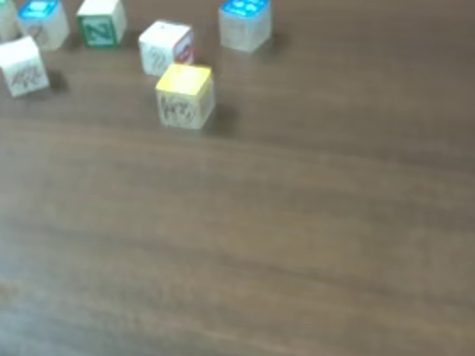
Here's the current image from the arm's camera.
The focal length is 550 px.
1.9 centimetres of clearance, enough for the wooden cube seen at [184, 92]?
Nope
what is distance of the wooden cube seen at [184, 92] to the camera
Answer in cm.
35.8
